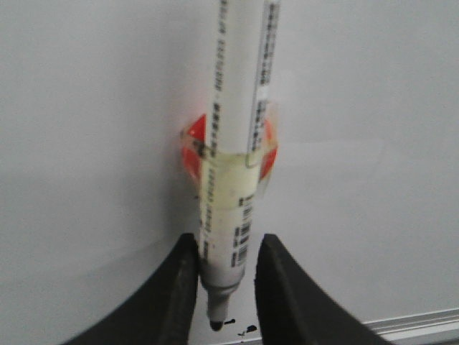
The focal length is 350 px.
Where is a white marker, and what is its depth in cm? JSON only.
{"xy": [246, 23], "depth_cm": 7.4}
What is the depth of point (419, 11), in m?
0.112
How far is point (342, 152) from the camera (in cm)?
12.8
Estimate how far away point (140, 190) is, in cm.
11.5
